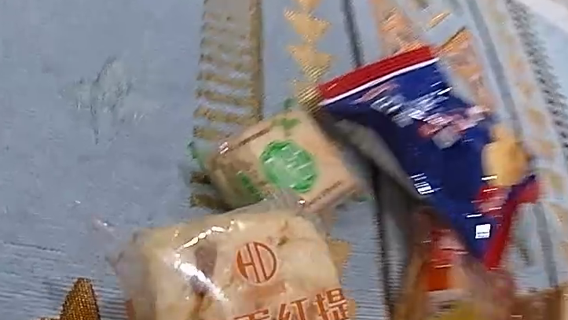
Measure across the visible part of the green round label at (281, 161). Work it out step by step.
Actual size ≈ 2.4 cm
Opposite edges: (263, 150), (315, 182)
Size in pixels = √((315 - 263)² + (182 - 150)²) = 61 px
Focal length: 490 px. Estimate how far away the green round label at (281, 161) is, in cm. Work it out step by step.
Depth = focal length × actual size / size in pixels = 490 × 2.4 / 61 = 19.3 cm
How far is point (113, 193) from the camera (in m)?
0.179
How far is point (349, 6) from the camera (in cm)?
27.5
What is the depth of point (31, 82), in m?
0.184
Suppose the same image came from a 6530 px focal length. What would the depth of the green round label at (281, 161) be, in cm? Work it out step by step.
Depth = focal length × actual size / size in pixels = 6530 × 2.4 / 61 = 256.9 cm
